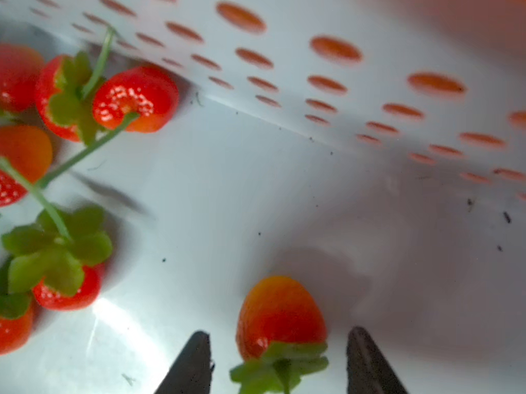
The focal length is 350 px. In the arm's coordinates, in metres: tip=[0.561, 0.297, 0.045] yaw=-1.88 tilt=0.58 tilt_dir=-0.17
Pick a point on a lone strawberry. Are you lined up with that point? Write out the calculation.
Lone strawberry: at (279, 310)
Going straight down, the gripper lands at: (284, 345)
Gap right in the picture ≈ -0.003 m
Gap up in the picture ≈ 0.009 m
Picture right, in the arm's axes = (cos(yaw), sin(yaw)) = (cos(-1.88), sin(-1.88)) = (-0.304, -0.953)
Picture up, in the arm's axes = (-sin(yaw), cos(yaw)) = (0.953, -0.304)
Move = gap right × picture right + gap up × picture up = -0.003 × (-0.304, -0.953) + 0.009 × (0.953, -0.304) = (0.009, 0.000) m
New position = tip + move = (0.561, 0.297) + (0.009, 0.000) = (0.570, 0.297) m
Length of the move = √(0.009² + 0.000²) = 0.009 m
Lined up (within 0.02 m)? 0.009 < 0.02, so yes
